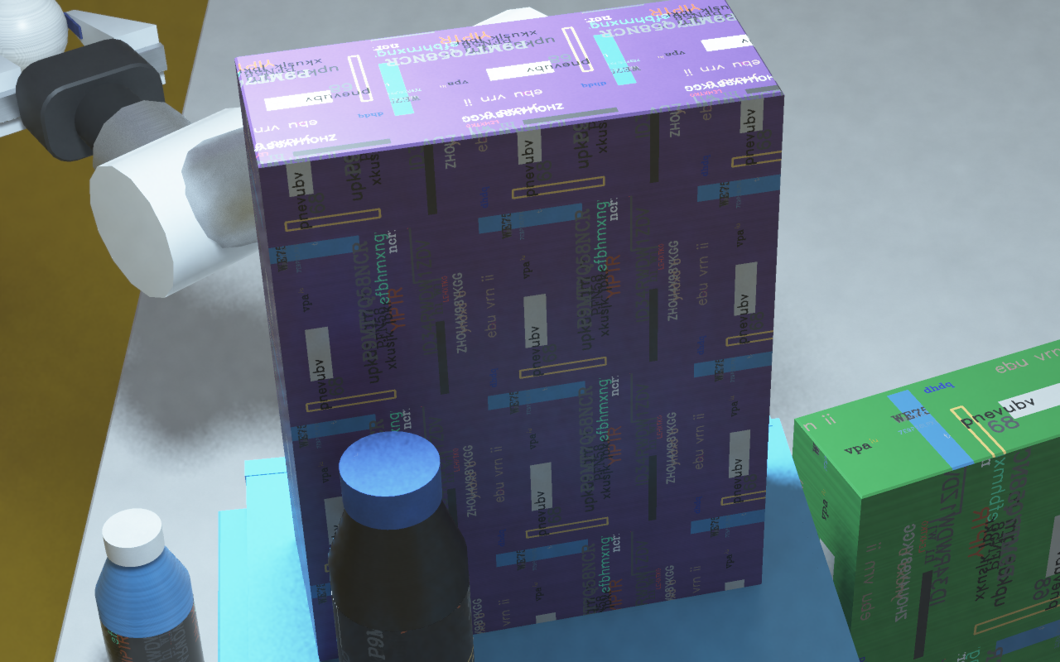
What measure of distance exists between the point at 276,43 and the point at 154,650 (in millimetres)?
769

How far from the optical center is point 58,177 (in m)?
2.747

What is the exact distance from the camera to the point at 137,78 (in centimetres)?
125.1

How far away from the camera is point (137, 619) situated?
1.104m

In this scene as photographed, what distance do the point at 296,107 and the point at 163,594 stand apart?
0.513m

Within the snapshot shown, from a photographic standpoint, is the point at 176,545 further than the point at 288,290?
Yes

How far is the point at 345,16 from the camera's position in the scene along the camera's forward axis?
180.6 cm

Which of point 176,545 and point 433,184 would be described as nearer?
point 433,184

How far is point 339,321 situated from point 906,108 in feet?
3.516

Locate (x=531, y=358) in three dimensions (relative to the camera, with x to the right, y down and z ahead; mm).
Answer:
(0, 9, 686)

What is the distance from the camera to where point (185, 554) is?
1278 millimetres

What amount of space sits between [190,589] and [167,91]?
1871 millimetres

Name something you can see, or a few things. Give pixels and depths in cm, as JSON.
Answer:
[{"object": "bottle", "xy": [145, 594], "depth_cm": 110.1}]

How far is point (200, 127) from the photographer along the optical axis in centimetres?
115.5

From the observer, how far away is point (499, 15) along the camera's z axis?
1017mm

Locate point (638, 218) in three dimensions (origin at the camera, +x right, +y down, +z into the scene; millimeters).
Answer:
(33, -35, 663)

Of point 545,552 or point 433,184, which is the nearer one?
point 433,184

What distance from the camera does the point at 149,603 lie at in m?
1.103
